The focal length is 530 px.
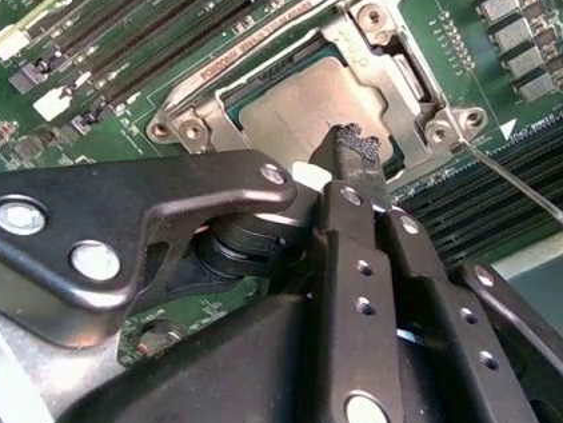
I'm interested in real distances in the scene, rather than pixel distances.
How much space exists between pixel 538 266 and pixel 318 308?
0.517ft

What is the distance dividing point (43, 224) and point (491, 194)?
0.531ft

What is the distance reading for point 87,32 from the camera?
163mm

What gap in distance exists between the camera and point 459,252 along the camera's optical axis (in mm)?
208

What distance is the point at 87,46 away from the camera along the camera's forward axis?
16.5 cm

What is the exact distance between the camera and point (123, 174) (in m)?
0.091

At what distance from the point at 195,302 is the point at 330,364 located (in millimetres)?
168

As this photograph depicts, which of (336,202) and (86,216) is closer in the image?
(86,216)

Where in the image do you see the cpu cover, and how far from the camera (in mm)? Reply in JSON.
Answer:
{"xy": [399, 48], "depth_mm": 166}

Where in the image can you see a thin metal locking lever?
[547,207]

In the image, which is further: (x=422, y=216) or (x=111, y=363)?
(x=422, y=216)

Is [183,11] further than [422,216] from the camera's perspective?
No

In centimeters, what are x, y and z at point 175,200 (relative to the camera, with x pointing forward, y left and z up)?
(9.1, 1.8, 0.2)

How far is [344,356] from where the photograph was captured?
0.233 ft

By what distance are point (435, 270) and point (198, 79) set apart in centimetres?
10.4

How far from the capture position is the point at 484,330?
9.0 cm

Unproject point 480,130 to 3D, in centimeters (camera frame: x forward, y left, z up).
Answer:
(18.2, -7.0, 2.9)

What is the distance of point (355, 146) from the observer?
0.151 metres

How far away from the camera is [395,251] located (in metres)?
0.112
